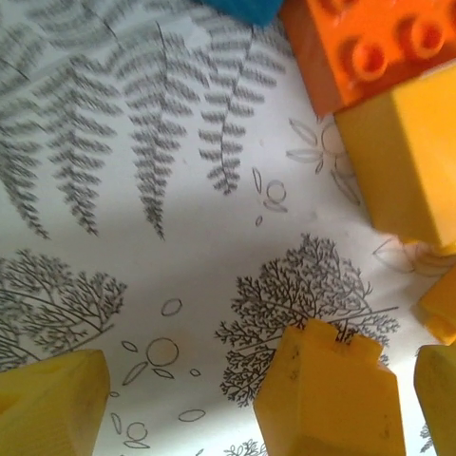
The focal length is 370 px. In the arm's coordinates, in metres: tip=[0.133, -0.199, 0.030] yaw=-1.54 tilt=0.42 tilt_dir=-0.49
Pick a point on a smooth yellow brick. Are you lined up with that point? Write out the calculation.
Smooth yellow brick: at (327, 400)
Going straight down, the gripper lands at: (246, 335)
Error right in the image ≈ 0.015 m
Error up in the image ≈ -0.007 m
Image right, in the arm's axes = (cos(yaw), sin(yaw)) = (cos(-1.54), sin(-1.54)) = (0.031, -1.000)
Image up, in the arm's axes = (-sin(yaw), cos(yaw)) = (1.000, 0.031)
Move = error right * image right + error up * image up = 0.015 * (0.031, -1.000) + (-0.007) * (1.000, 0.031) = (-0.007, -0.015) m
Goal = tip + move = (0.133, -0.199) + (-0.007, -0.015) = (0.126, -0.214) m
Distance to move = sqrt((-0.007)^2 + (-0.015)^2) = 0.017 m
Lined up (within 0.02 m)? 0.017 < 0.02, so yes
